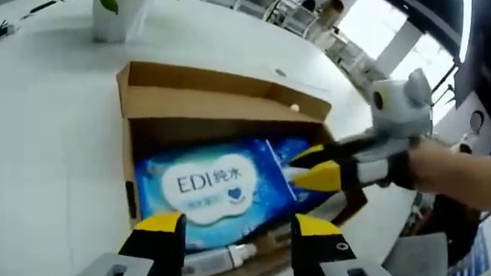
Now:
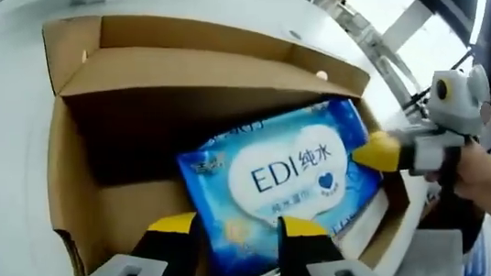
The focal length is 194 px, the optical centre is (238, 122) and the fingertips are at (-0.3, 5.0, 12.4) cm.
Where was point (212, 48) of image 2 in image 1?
[215, 89]
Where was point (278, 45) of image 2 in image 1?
[262, 85]
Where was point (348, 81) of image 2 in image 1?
[315, 110]
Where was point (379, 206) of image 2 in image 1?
[333, 207]
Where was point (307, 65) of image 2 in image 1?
[283, 100]
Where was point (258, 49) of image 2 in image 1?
[247, 89]
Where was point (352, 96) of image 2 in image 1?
[315, 122]
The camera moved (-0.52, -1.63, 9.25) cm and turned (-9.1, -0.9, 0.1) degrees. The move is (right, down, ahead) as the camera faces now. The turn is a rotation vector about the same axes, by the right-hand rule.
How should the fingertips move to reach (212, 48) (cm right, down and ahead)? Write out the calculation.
Match in image 1: (215, 89)
Lens distortion: small
With the camera's turn undone = (215, 89) rotated by (9.1, 0.9, -0.1) degrees = (217, 56)
Parallax in y = 56 - 48 = 8 px, too small to triangulate
Estimated depth: about 24.8 cm
Right of the camera: about -3.4 cm
Down from the camera: about -10.1 cm
From the fingertips = (right, down, depth) - fingertips = (-3.4, -10.1, 24.8) - (-0.3, 5.0, 12.4) = (-3.1, -15.1, 12.4) cm
If I closed now, would that point be between the fingertips? no
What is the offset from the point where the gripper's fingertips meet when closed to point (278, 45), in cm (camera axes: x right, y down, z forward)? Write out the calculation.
Match in image 1: (262, 85)
Lens distortion: too large to triangulate
Estimated depth: about 29.6 cm
Right of the camera: about 6.5 cm
Down from the camera: about -12.6 cm
From the fingertips = (right, down, depth) - fingertips = (6.5, -12.6, 29.6) - (-0.3, 5.0, 12.4) = (6.8, -17.6, 17.2) cm
If I closed now, would that point be between the fingertips? no
